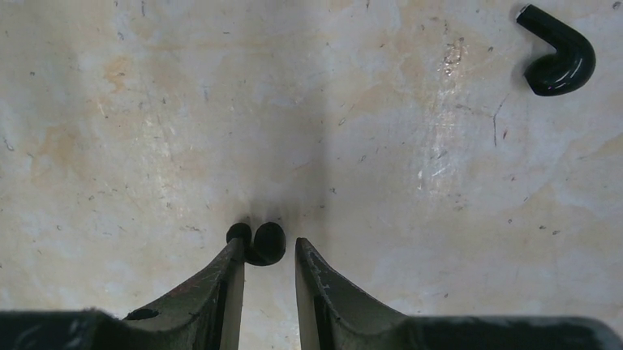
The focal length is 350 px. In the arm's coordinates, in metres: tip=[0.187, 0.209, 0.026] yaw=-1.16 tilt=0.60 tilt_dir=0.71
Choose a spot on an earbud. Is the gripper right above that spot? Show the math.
Earbud: pixel (559, 72)
Spot straight below the gripper: (273, 238)
Offset right in the image ≈ 0.096 m
Offset up in the image ≈ 0.070 m
Image right, in the arm's axes = (cos(yaw), sin(yaw)) = (cos(-1.16), sin(-1.16)) = (0.399, -0.917)
Image up, in the arm's axes = (-sin(yaw), cos(yaw)) = (0.917, 0.399)
Move = offset right × image right + offset up × image up = 0.096 × (0.399, -0.917) + 0.070 × (0.917, 0.399) = (0.102, -0.060) m
Target = tip + move = (0.187, 0.209) + (0.102, -0.060) = (0.289, 0.149) m
Distance to move = √(0.102² + (-0.060)²) = 0.118 m
Lined up (within 0.02 m)? 0.118 ≥ 0.02, so no
